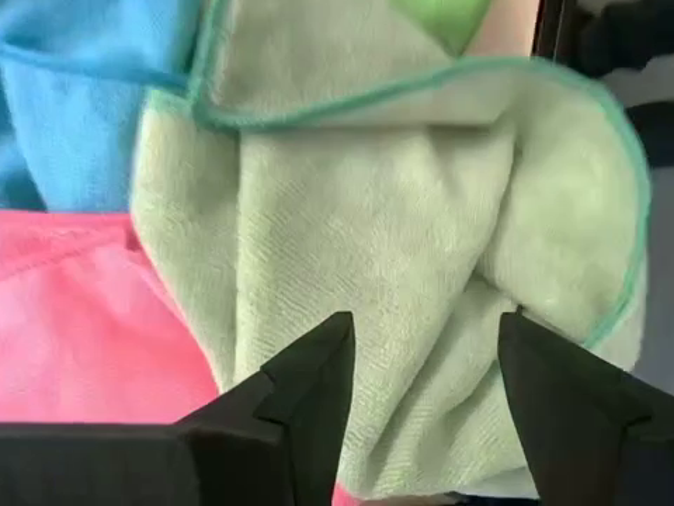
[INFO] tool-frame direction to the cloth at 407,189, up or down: up
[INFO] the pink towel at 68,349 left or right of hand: left
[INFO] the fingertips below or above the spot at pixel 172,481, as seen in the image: above
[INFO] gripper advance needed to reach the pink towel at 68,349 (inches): 1.8
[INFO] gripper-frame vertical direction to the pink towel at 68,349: down
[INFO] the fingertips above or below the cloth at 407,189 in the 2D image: below
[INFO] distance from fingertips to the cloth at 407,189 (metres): 0.078
